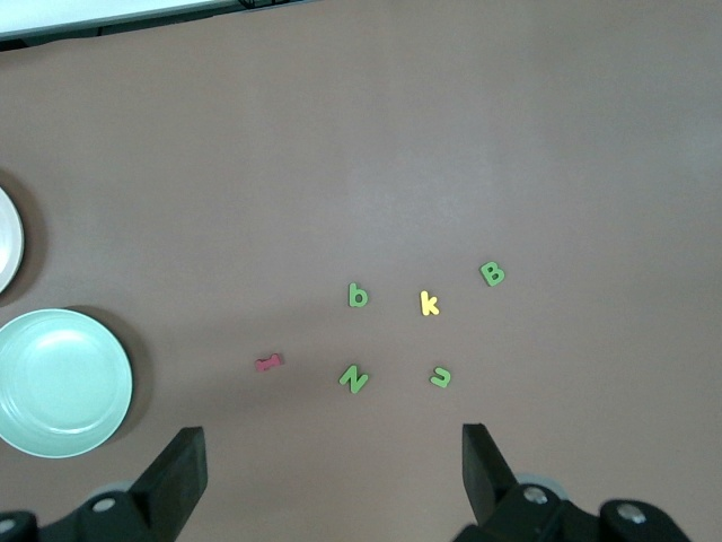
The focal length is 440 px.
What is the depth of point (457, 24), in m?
0.588
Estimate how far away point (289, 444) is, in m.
0.609
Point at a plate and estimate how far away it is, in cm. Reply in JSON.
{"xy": [65, 378], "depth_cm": 59.2}
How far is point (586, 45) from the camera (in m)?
0.593
